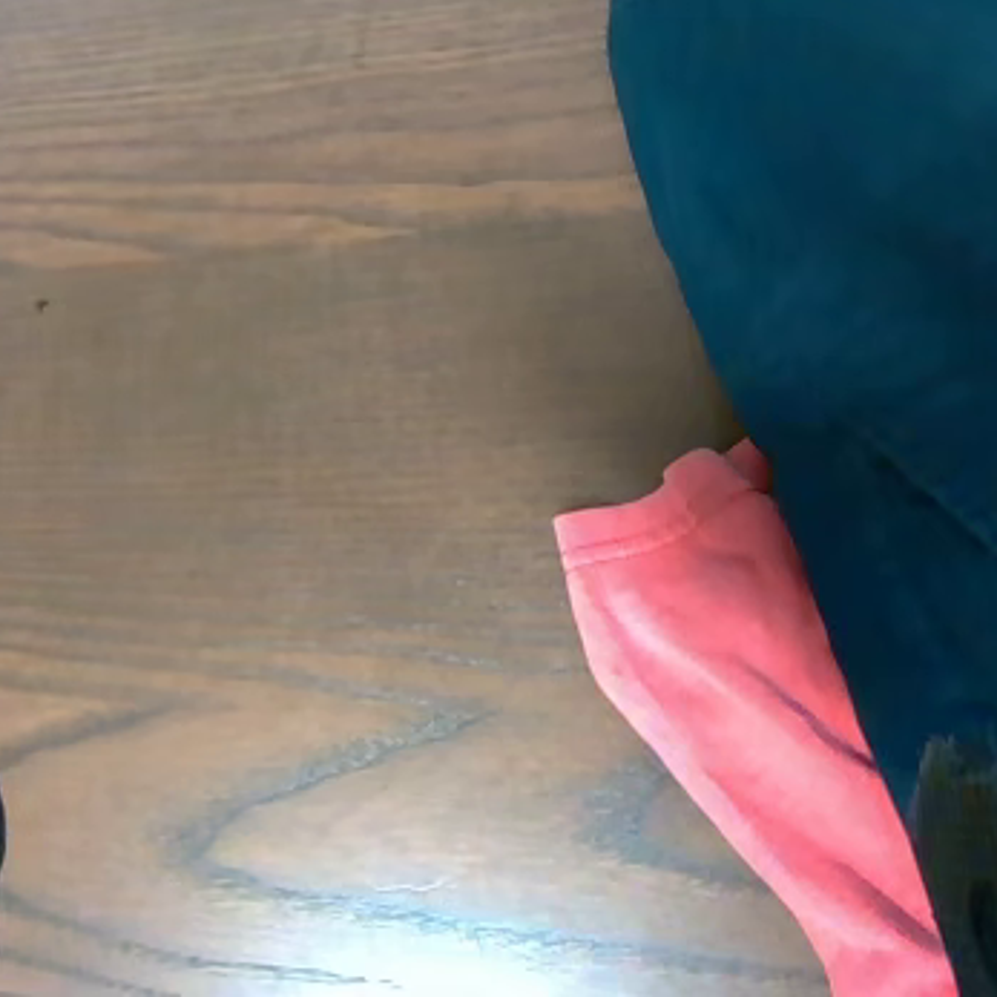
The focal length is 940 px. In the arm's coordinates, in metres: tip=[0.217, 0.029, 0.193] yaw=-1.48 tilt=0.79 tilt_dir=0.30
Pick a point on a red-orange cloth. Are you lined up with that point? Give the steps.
Red-orange cloth: at (745, 713)
Where the gripper would land if lowered straight down: (590, 813)
Gap right in the picture ≈ 0.047 m
Gap up in the picture ≈ 0.028 m
Picture right, in the arm's axes = (cos(yaw), sin(yaw)) = (cos(-1.48), sin(-1.48)) = (0.091, -0.996)
Picture up, in the arm's axes = (-sin(yaw), cos(yaw)) = (0.996, 0.091)
Move = gap right × picture right + gap up × picture up = 0.047 × (0.091, -0.996) + 0.028 × (0.996, 0.091) = (0.032, -0.044) m
New position = tip + move = (0.217, 0.029) + (0.032, -0.044) = (0.249, -0.015) m
Distance to move = √(0.032² + (-0.044)²) = 0.054 m
Lined up (within 0.02 m)? 0.054 ≥ 0.02, so no
